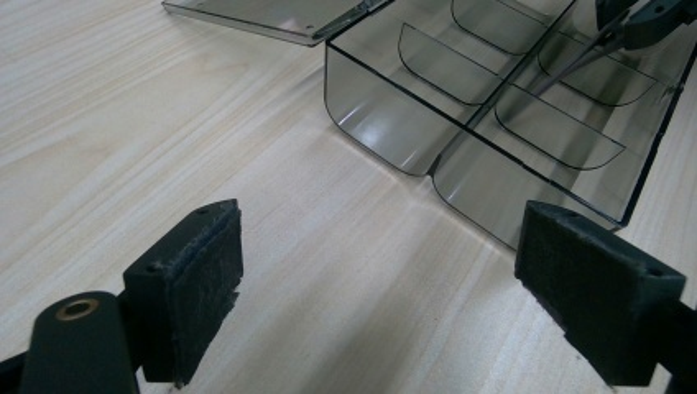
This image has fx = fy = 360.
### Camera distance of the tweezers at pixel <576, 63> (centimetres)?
18.7 centimetres.

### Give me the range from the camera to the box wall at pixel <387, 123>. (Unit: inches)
5.8 inches.

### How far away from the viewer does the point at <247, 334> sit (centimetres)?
12.6 centimetres.

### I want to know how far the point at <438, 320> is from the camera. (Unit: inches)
5.3 inches.

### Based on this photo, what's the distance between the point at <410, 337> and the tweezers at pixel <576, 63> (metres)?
0.167 metres.

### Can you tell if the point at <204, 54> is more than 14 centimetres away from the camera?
Yes.

